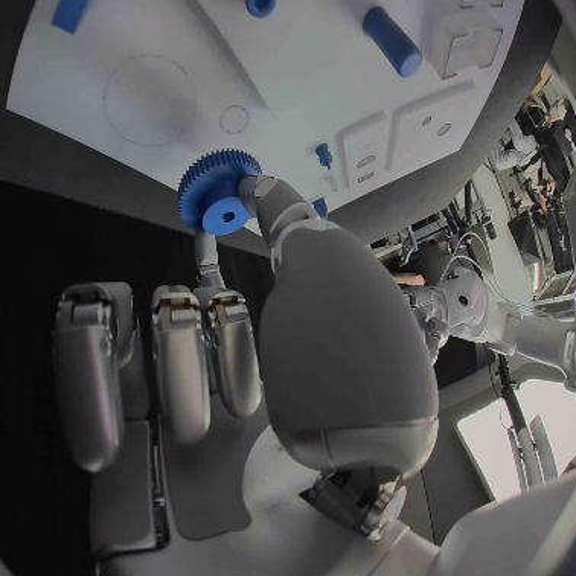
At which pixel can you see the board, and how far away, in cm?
(206, 55), 7.9 cm

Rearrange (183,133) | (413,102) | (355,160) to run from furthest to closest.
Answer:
(355,160)
(413,102)
(183,133)

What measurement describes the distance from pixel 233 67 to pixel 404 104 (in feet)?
0.556

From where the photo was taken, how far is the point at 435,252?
4.699 ft

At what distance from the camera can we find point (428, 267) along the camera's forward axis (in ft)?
4.907

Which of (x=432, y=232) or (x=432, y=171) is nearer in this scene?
(x=432, y=171)

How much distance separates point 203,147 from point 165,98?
0.163 feet

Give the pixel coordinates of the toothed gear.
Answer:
(218, 189)

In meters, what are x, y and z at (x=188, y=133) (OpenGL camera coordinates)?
(-0.072, 0.091, -0.121)

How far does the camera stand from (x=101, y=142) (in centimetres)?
8.8

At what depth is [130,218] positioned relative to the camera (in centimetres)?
17.9

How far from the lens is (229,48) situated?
0.255ft

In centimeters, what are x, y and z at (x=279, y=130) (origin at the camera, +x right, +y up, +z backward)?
(-0.5, 10.6, -15.2)

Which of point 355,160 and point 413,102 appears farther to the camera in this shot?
point 355,160

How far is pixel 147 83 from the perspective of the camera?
7.5 cm

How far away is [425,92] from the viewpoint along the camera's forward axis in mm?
145

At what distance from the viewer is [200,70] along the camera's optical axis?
3.35 inches

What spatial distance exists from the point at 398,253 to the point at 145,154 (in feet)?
6.602

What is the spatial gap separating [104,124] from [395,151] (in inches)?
11.60
